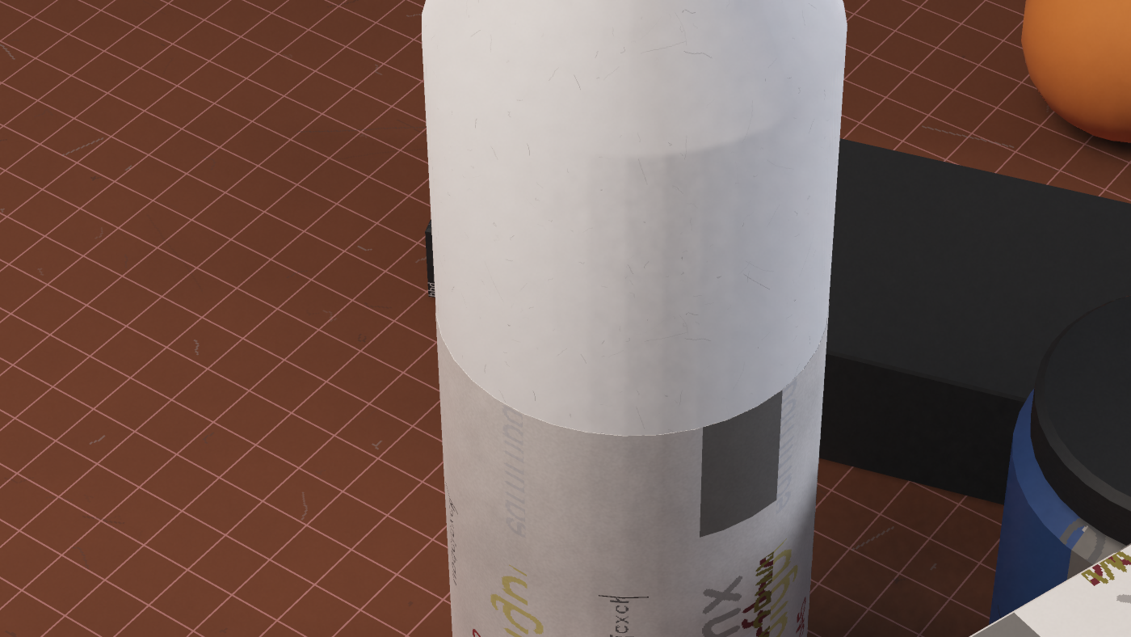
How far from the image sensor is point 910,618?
0.818m

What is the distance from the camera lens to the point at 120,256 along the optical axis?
0.929 m

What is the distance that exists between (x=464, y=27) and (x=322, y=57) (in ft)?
1.295

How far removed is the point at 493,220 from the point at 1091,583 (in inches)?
5.70

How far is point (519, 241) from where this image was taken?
0.622 metres

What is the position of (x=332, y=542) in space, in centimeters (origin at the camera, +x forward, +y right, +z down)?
(84.1, -6.4, 6.2)

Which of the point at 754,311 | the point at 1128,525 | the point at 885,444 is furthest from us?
the point at 885,444

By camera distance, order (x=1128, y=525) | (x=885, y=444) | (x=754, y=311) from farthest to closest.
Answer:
(x=885, y=444)
(x=1128, y=525)
(x=754, y=311)

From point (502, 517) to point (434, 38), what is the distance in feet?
0.395

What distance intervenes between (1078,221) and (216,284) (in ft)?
0.844

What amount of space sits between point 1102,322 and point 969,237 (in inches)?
5.83

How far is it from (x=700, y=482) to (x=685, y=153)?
9.4cm

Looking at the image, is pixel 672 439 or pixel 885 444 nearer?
pixel 672 439

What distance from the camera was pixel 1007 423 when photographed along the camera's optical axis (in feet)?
2.712

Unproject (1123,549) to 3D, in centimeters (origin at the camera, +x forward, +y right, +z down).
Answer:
(57.0, 10.4, 4.3)

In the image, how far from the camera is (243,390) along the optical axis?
34.85 inches

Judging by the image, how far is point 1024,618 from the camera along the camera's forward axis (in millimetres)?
558

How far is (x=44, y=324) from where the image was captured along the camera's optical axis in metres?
0.907

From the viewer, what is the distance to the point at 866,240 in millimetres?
867

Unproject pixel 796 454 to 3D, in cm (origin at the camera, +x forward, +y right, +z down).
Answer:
(68.2, 5.2, 3.0)

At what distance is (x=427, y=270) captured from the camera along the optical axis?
0.906m

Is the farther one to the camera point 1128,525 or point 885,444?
point 885,444
